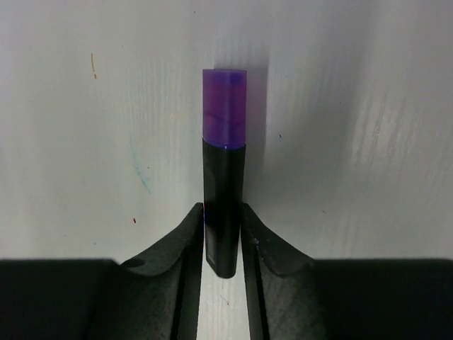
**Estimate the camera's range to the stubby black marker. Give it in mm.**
113

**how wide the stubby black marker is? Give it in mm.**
19

